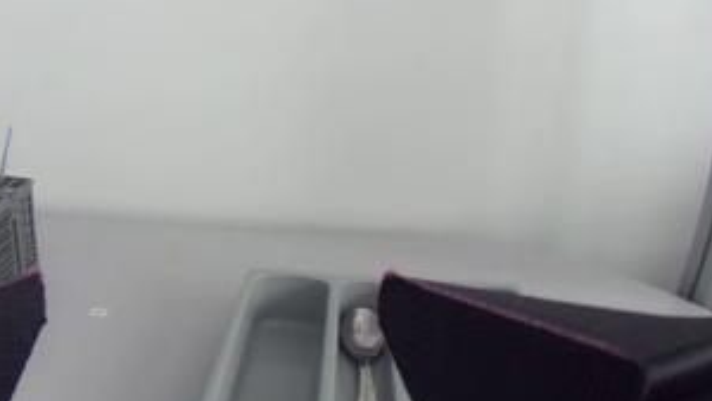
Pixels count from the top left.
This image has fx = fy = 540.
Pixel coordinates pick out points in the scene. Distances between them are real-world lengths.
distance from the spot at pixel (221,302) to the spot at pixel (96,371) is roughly 17.9 cm
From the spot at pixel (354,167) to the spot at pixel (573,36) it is 39.3 cm.
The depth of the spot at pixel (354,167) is 78.6 cm.
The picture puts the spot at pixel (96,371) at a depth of 42.9 cm.
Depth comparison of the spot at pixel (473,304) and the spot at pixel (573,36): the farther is the spot at pixel (573,36).
